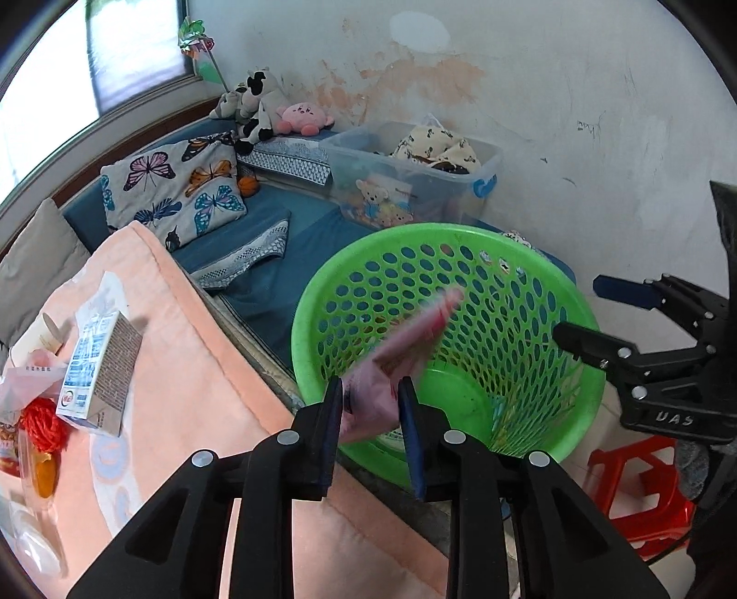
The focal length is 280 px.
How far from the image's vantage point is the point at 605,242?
576mm

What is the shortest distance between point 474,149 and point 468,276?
57.7 centimetres

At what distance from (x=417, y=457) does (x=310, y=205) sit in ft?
3.14

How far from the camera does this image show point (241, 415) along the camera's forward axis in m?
0.17

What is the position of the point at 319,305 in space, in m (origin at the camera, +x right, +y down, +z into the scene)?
(-0.041, -0.007, 0.239)

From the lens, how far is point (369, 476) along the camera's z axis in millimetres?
149

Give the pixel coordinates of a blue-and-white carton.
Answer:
[99,364]

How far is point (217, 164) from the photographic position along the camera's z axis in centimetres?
89.8

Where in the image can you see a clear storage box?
(414, 184)

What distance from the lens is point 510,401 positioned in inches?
13.12

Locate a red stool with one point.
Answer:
(645,484)

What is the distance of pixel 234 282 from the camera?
66.7cm

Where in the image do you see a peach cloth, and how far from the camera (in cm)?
(193, 378), 18.6 cm

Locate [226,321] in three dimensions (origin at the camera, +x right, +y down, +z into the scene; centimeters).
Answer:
(-12.6, 0.7, 23.3)

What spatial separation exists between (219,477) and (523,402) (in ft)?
1.08

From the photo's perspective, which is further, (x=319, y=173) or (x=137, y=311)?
(x=319, y=173)

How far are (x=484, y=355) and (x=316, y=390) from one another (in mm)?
282

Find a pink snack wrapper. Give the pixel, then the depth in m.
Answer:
[405, 345], 0.121 m

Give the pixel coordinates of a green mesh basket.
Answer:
(304, 331)

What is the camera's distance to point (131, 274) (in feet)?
0.90

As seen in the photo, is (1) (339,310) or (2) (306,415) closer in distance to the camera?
(2) (306,415)

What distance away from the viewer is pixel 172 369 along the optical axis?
0.19 m

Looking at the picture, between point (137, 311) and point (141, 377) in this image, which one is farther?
point (137, 311)
